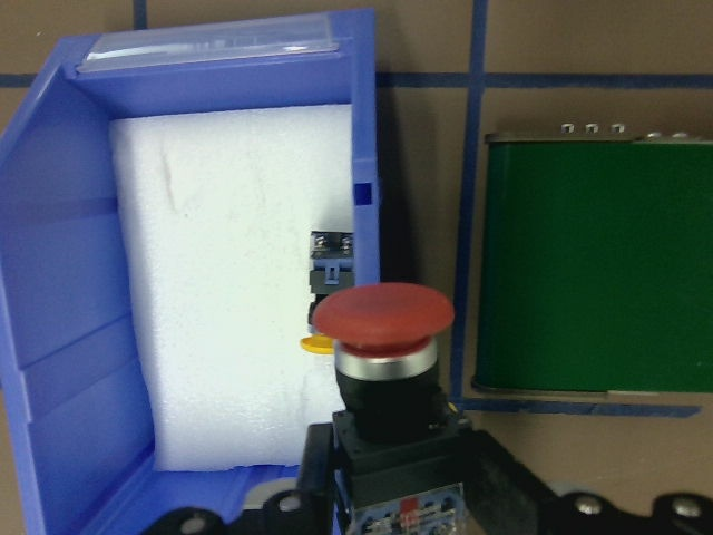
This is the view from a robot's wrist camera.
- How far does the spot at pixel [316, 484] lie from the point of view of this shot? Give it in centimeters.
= 12.1
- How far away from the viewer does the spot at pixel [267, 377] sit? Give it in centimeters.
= 36.7
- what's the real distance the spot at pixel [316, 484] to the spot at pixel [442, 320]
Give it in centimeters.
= 5.8
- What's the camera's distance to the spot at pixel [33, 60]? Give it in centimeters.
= 36.8
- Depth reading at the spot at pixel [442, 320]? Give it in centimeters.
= 15.1
